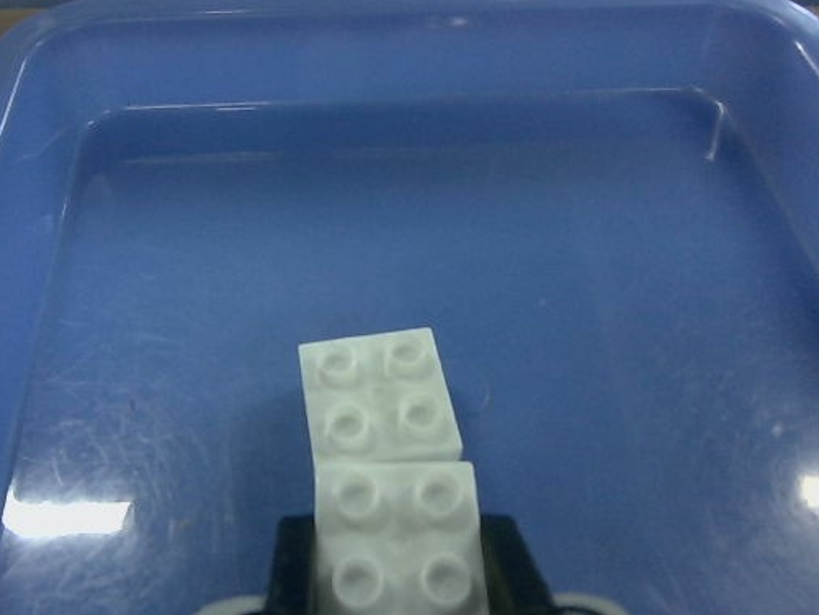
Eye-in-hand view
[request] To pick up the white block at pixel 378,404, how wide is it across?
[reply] About 1.2 inches.
